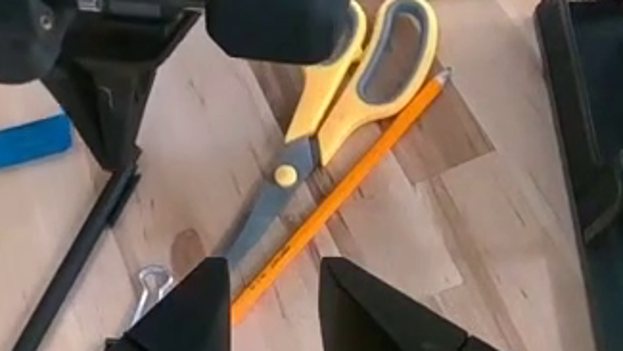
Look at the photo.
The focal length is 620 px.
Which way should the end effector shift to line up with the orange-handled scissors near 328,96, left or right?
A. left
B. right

B

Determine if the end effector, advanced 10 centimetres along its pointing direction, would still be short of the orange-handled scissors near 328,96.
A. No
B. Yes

B

